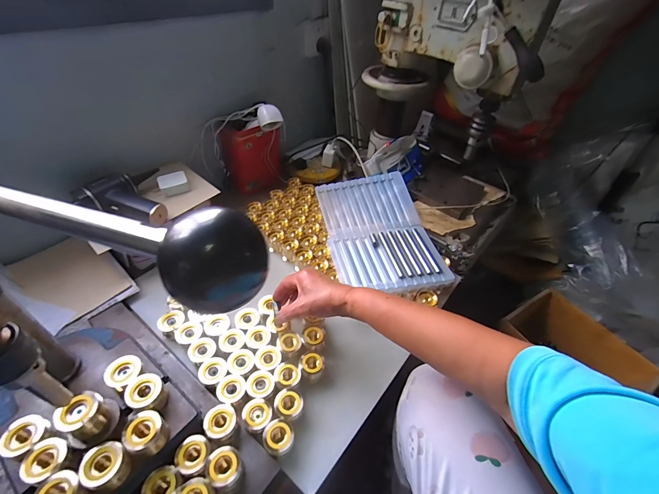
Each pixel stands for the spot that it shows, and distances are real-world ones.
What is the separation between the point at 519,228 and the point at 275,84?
86.8 centimetres

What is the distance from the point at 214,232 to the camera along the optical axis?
104 millimetres

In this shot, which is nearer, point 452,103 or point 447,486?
point 447,486

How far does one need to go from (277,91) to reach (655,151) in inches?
42.12

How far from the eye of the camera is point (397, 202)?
763 mm

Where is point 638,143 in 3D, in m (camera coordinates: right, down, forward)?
(0.882, -0.297, 0.913)

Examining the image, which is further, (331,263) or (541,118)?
(541,118)

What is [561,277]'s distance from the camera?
1.012 metres

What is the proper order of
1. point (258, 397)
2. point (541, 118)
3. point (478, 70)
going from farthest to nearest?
1. point (541, 118)
2. point (478, 70)
3. point (258, 397)

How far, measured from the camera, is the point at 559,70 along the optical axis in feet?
2.961

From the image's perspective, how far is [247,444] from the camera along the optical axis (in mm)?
432

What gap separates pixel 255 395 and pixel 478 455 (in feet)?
0.990

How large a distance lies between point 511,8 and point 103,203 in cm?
78.8

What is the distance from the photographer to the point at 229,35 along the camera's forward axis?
2.333ft

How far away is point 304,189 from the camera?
845mm

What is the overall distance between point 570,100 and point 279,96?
85.5cm

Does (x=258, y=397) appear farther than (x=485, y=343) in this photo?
Yes

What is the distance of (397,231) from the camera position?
2.323 ft

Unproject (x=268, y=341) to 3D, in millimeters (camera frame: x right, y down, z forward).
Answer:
(-101, 156, 529)

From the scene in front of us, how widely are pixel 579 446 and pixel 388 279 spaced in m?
0.391

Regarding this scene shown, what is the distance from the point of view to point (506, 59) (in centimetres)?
56.8

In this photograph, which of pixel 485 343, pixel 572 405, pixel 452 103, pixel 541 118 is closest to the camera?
pixel 572 405

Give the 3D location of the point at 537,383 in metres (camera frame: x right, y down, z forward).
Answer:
(0.196, 0.129, 0.301)
